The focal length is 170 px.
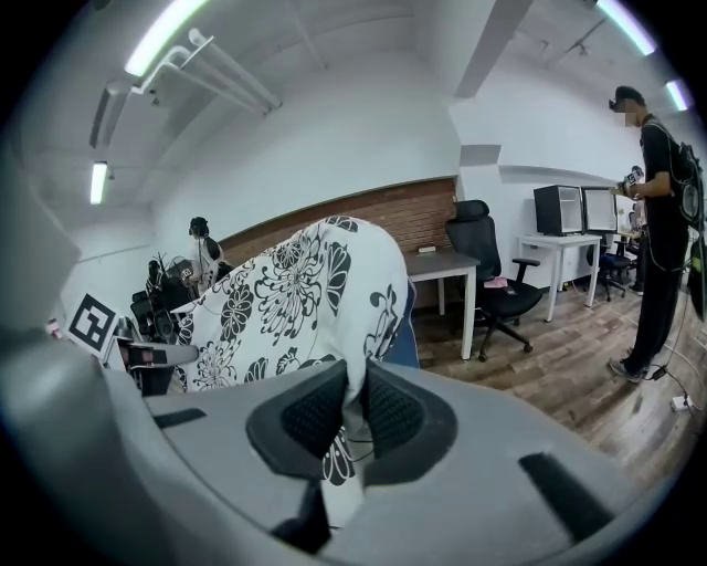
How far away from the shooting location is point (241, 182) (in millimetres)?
1716

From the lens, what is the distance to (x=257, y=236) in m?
2.010

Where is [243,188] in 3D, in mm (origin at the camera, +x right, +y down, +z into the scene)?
(-1409, -1167, 1736)

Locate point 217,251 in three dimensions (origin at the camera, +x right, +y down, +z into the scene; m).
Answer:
(-1.304, -0.273, 1.311)

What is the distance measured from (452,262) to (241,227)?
2.414m

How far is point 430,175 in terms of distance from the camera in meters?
1.318

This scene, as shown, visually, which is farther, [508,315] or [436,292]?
[436,292]

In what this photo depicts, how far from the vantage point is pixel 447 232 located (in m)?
1.265

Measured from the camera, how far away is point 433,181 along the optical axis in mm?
1449

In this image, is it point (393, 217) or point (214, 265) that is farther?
point (393, 217)

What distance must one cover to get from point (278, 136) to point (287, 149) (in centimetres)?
23.3

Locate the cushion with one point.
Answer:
[288, 293]

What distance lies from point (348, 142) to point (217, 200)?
2.007 metres

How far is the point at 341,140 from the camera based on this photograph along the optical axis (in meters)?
1.367

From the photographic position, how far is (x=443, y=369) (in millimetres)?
1097

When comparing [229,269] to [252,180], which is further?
[252,180]

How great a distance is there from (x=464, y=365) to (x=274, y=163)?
8.841 ft

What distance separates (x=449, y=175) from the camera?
1.276 m
